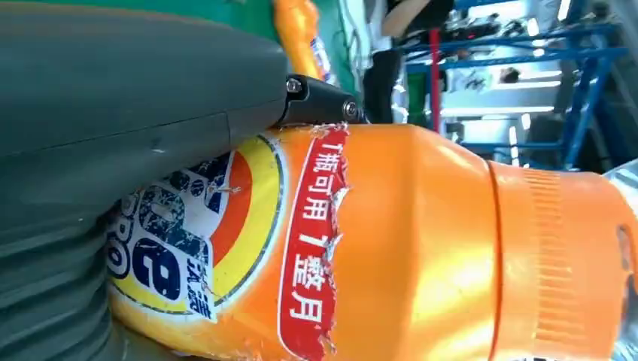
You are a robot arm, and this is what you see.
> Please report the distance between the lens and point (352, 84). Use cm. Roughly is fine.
86 cm
